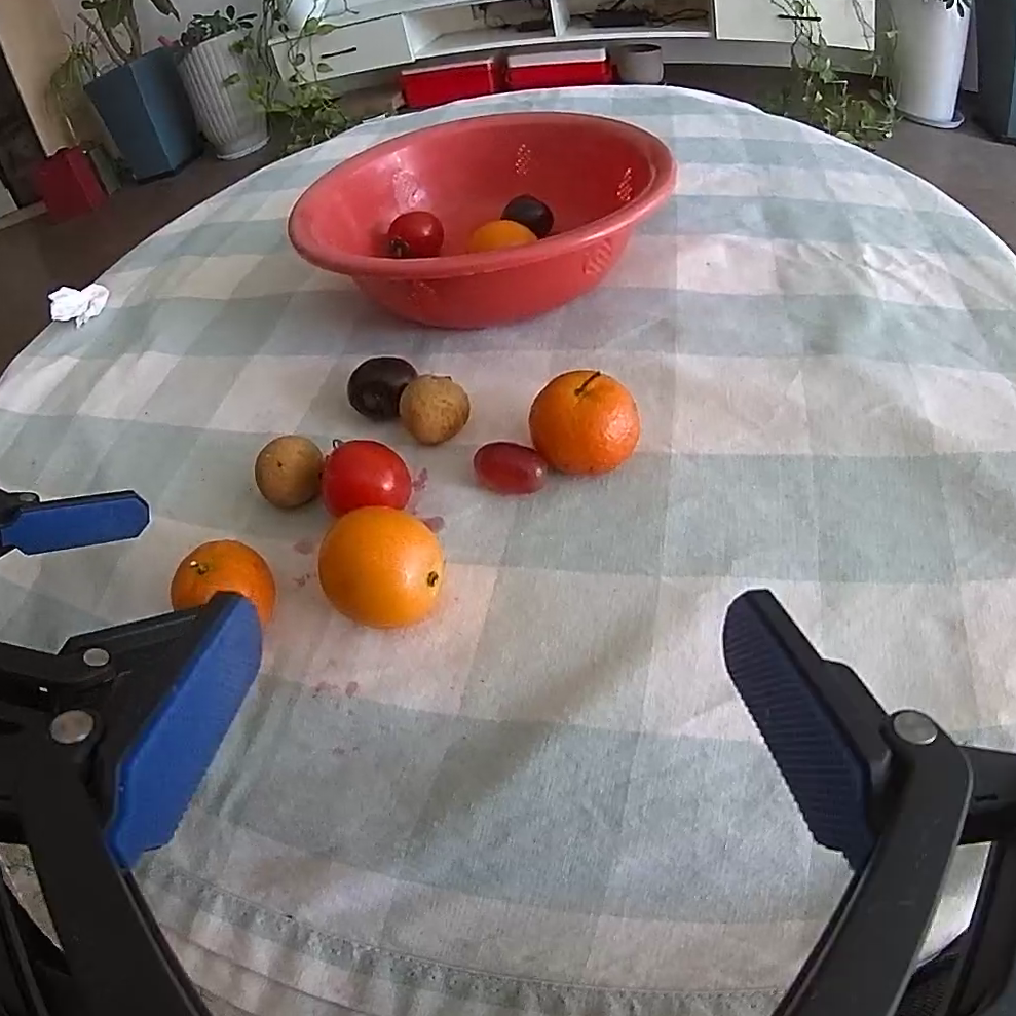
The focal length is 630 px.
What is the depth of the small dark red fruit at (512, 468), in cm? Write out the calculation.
Physical span: about 2.7 cm
Opposite edges: (473, 463), (546, 473)
Span in pixels = sqrt((546 - 473)^2 + (473 - 463)^2) = 74 px
Depth = focal length * physical span / span in pixels = 630 * 2.7 / 74 = 23.0 cm
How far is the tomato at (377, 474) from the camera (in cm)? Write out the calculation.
Physical span: about 3.1 cm
Opposite edges: (322, 480), (408, 471)
Span in pixels = sqrt((408 - 322)^2 + (480 - 471)^2) = 86 px
Depth = focal length * physical span / span in pixels = 630 * 3.1 / 86 = 22.7 cm
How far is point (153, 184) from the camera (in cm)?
226.4
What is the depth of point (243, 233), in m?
0.437
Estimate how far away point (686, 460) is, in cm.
22.3
